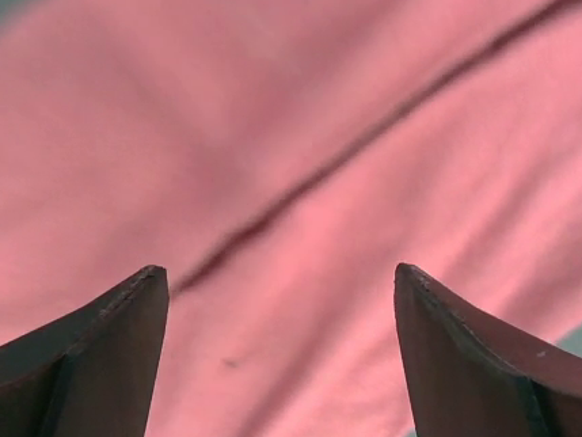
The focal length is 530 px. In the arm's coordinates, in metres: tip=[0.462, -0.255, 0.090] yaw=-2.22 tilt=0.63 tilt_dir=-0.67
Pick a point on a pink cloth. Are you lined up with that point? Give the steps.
Pink cloth: at (189, 84)
Where the gripper would land if lowered vertically: (278, 227)
Gap right in the picture ≈ -0.031 m
Gap up in the picture ≈ 0.053 m
Picture right, in the arm's axes = (cos(yaw), sin(yaw)) = (cos(-2.22), sin(-2.22)) = (-0.605, -0.797)
Picture up, in the arm's axes = (-sin(yaw), cos(yaw)) = (0.797, -0.605)
Move = gap right · picture right + gap up · picture up = -0.031 · (-0.605, -0.797) + 0.053 · (0.797, -0.605) = (0.061, -0.007) m
Target = tip + move = (0.462, -0.255) + (0.061, -0.007) = (0.523, -0.262) m
Distance to move = √(0.061² + (-0.007)²) = 0.061 m
Lined up (within 0.02 m)? 0.061 ≥ 0.02, so no
